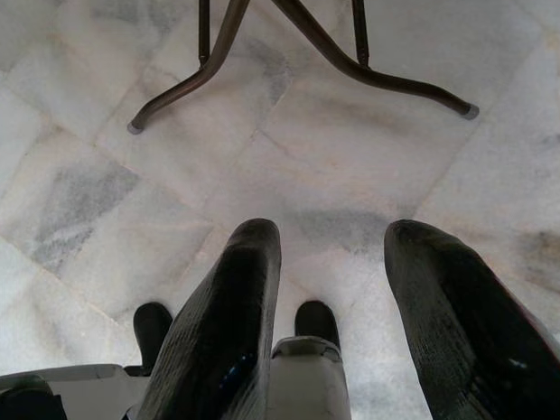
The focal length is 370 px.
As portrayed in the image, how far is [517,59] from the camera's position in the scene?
67.1 centimetres

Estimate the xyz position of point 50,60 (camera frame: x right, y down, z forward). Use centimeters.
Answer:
(-52.3, -33.9, 81.3)

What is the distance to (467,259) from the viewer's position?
2.86 inches

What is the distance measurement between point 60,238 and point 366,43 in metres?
0.675

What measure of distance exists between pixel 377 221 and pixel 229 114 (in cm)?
35.3

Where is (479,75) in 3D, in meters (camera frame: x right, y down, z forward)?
(0.373, -0.252, 0.673)

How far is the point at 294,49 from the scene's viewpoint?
28.54 inches

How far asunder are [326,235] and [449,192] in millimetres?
230

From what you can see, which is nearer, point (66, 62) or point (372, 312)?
point (372, 312)

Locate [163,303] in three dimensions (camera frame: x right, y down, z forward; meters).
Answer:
(-0.213, 0.171, 0.668)

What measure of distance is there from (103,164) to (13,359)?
0.408 meters

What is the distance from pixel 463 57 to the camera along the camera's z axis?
682mm

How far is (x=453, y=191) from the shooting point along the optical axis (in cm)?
64.1

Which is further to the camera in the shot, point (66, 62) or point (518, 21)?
point (66, 62)

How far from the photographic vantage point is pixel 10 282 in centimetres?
71.8

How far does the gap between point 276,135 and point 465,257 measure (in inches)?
25.45

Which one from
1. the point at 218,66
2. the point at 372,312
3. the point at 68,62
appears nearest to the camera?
the point at 218,66

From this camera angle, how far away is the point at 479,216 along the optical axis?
63.0 cm

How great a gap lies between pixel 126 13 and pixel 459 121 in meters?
0.743

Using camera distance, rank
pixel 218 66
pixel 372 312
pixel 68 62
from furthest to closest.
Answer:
pixel 68 62, pixel 372 312, pixel 218 66

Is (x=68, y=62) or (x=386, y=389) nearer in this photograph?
(x=386, y=389)

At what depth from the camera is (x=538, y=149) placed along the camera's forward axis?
2.093ft

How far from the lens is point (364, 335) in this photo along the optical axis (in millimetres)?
616
